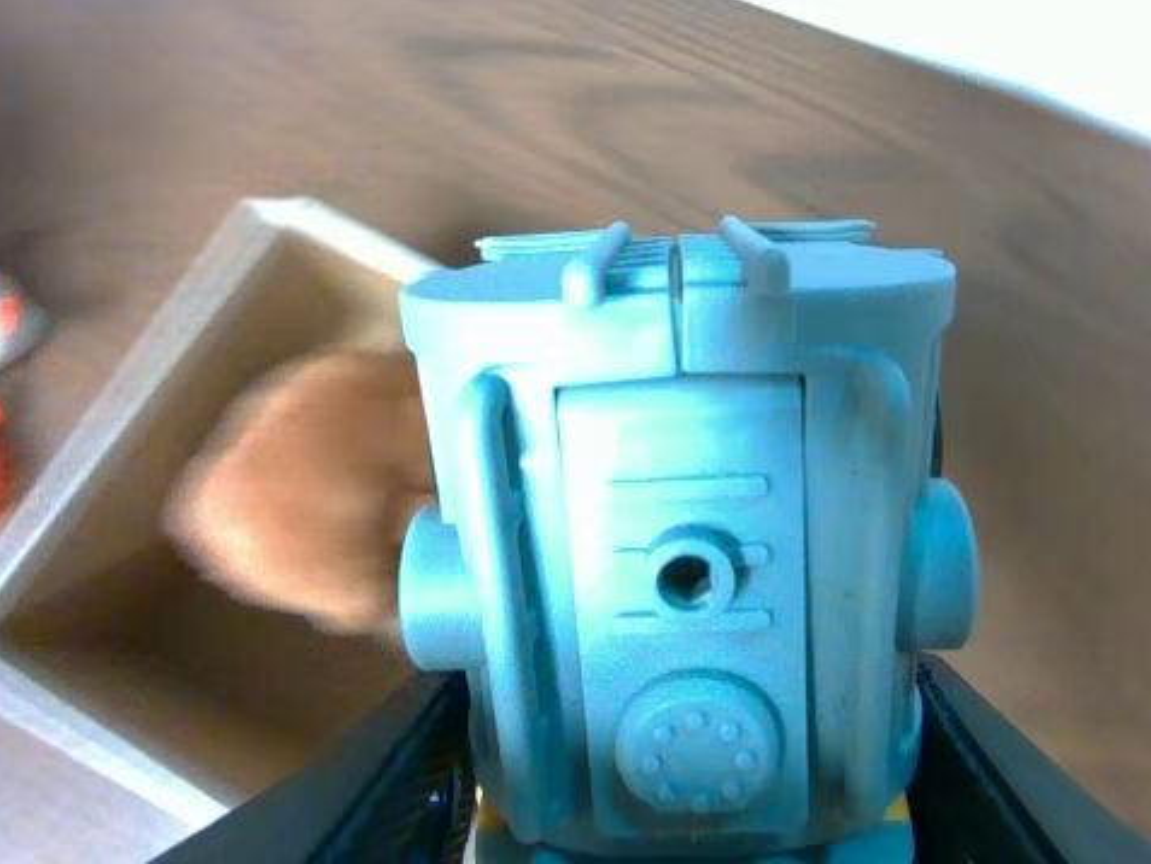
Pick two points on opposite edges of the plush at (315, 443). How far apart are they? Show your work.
Physical size ≈ 9.8 cm
Opposite edges: (270, 607), (340, 354)
Size in the image = sqrt((340 - 270)^2 + (607 - 354)^2) = 263 px
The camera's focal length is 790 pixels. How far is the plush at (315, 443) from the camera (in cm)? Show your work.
Distance from the camera = focal length * physical size / size in the image = 790 * 9.8 / 263 = 29.4 cm
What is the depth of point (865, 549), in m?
0.066
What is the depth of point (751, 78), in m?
0.437
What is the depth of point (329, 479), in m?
0.284
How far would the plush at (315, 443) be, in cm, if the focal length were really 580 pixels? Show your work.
Distance from the camera = focal length * physical size / size in the image = 580 * 9.8 / 263 = 21.6 cm
